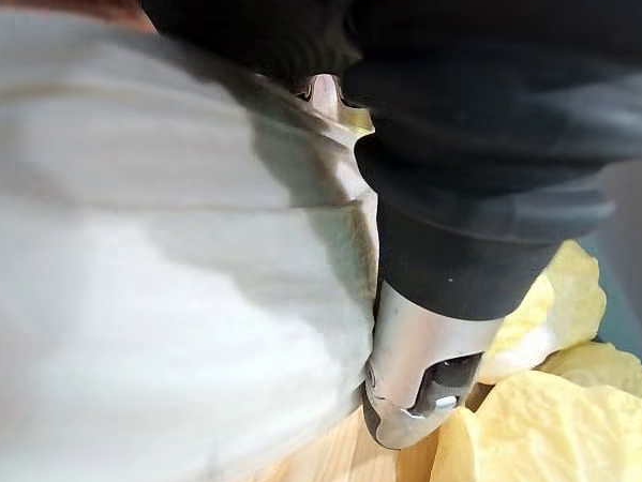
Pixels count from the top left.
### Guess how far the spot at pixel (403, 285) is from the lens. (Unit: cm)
6.7cm from the camera.

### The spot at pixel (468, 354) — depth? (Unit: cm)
Its depth is about 6.9cm.

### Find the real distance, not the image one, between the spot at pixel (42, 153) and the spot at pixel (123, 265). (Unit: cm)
Just about 3.0cm.

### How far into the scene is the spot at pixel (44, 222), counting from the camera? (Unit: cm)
The spot at pixel (44, 222) sits about 6.9cm away.

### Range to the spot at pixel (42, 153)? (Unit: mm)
Roughly 73mm.

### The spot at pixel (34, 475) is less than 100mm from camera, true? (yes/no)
yes

